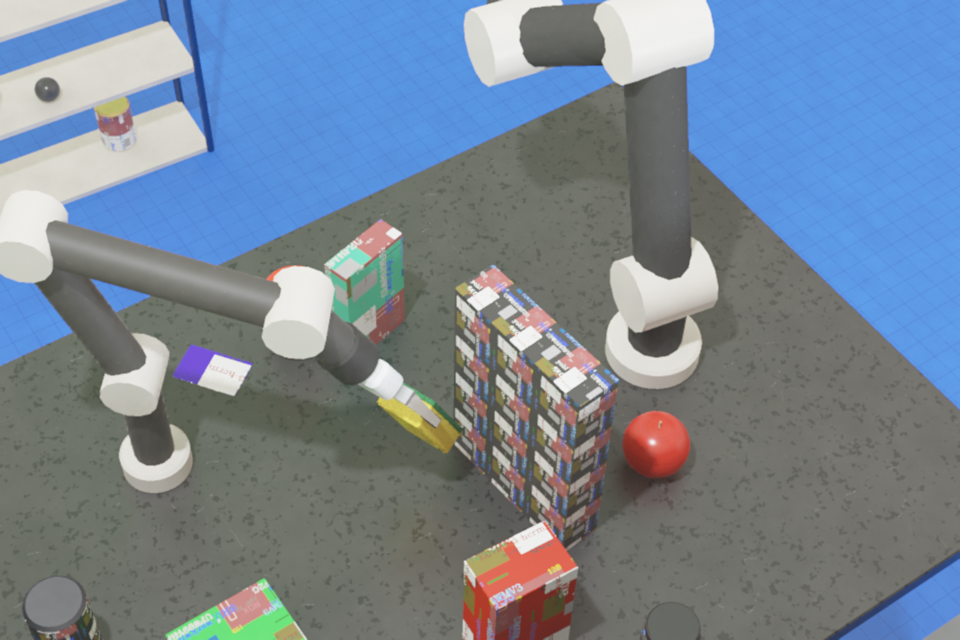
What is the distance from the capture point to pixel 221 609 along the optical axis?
1.73 metres

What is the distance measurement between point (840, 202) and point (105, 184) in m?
1.55

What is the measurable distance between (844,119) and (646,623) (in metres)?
2.12

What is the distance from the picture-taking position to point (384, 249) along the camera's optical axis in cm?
187.6

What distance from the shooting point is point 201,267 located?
154.4 centimetres

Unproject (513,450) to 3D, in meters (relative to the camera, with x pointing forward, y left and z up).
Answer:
(1.769, -0.038, -0.148)

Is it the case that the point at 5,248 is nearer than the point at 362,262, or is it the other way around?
the point at 5,248

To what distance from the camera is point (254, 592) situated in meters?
1.75

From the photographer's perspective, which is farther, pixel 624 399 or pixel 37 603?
pixel 624 399

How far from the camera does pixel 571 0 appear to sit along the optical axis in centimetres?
370.2

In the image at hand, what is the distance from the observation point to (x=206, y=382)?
6.404 ft

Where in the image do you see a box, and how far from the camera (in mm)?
(531, 406), 1671 mm

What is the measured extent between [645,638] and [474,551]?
0.909ft

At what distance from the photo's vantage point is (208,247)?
10.484 ft

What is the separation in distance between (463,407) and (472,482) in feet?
0.34

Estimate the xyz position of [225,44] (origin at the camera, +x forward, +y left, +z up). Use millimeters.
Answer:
(3582, 584, 632)

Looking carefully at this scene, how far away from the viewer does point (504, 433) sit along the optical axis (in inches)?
69.47

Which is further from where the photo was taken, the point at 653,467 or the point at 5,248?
the point at 653,467
